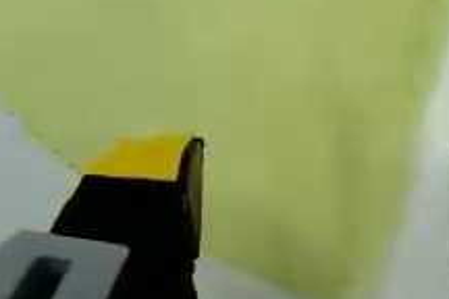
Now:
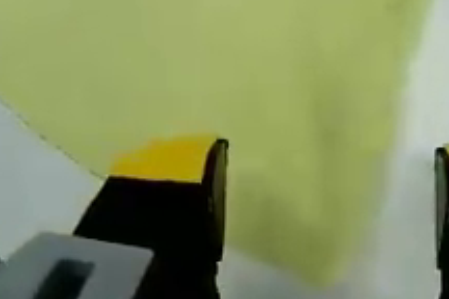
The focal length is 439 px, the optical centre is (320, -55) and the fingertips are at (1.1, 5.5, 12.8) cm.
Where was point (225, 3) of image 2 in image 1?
[243, 30]
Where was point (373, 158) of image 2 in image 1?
[390, 192]
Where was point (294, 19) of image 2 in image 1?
[312, 51]
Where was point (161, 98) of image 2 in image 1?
[175, 121]
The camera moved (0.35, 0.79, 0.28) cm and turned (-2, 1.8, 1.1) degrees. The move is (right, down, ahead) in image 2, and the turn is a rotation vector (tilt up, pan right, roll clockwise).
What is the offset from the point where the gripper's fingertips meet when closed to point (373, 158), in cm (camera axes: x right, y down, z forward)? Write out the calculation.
Same point in image 1: (390, 192)
Lens distortion: too large to triangulate
Depth by eye ~ 12.6 cm
Right of the camera ~ 1.7 cm
Down from the camera ~ 6.7 cm
From the fingertips = (right, down, depth) - fingertips = (1.7, 6.7, 12.6) - (1.1, 5.5, 12.8) = (0.6, 1.2, -0.2) cm
Between the fingers? maybe
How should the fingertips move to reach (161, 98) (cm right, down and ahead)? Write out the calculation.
Same point in image 1: (175, 121)
Lens distortion: too large to triangulate
Depth by eye ~ 15.3 cm
Right of the camera ~ -6.1 cm
Down from the camera ~ 5.9 cm
From the fingertips = (right, down, depth) - fingertips = (-6.1, 5.9, 15.3) - (1.1, 5.5, 12.8) = (-7.2, 0.4, 2.5) cm
Between the fingers? no
